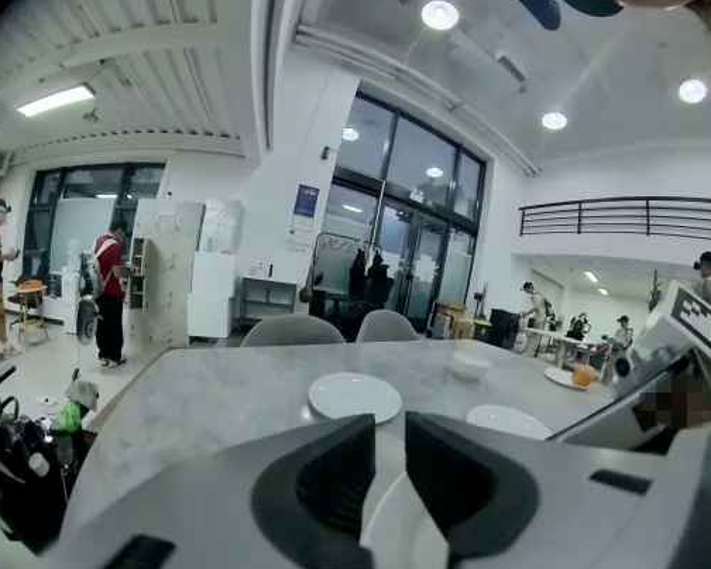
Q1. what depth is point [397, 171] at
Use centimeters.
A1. around 386.6 centimeters

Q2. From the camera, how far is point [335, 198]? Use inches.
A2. around 138.2 inches

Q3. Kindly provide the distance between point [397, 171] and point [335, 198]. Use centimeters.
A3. around 138.3 centimeters

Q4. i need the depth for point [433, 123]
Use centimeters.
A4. around 390.8 centimeters

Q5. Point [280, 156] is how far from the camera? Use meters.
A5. around 2.900 meters

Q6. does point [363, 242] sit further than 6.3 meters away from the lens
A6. no

